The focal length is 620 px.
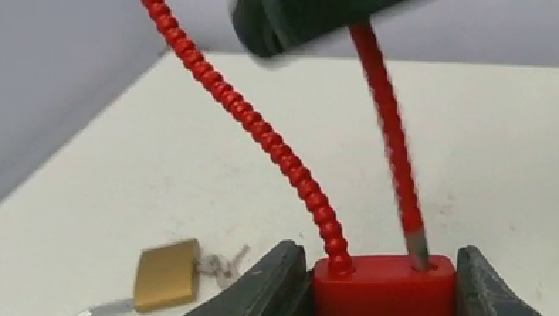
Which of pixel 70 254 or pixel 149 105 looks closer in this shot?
pixel 70 254

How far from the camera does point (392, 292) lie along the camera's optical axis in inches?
5.16

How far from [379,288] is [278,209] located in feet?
1.576

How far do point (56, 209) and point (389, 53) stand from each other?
451 millimetres

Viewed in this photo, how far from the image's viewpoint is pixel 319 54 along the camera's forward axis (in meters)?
0.850

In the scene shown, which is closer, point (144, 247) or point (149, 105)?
point (144, 247)

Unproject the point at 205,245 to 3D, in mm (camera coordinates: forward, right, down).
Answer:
(596, -66, 83)

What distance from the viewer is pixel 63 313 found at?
575 mm

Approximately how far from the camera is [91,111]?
2.851 feet

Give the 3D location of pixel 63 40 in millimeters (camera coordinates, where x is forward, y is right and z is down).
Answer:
(837, -261, -145)

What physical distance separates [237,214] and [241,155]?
98mm

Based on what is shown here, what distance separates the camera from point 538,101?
63.5 centimetres

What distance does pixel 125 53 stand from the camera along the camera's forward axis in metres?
0.927

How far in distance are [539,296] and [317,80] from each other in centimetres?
42.9

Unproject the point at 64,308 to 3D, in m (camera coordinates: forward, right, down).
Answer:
(0.581, -0.185, 0.133)

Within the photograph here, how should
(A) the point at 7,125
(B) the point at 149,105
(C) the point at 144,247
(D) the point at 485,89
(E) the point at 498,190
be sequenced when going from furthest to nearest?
(B) the point at 149,105
(A) the point at 7,125
(D) the point at 485,89
(C) the point at 144,247
(E) the point at 498,190

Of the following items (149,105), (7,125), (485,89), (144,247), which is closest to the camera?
(144,247)

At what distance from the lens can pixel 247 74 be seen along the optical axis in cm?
84.0

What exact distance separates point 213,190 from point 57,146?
259 millimetres

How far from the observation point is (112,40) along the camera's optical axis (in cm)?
90.5

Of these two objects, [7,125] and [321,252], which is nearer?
[321,252]

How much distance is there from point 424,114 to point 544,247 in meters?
0.236

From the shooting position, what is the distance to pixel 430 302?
131mm
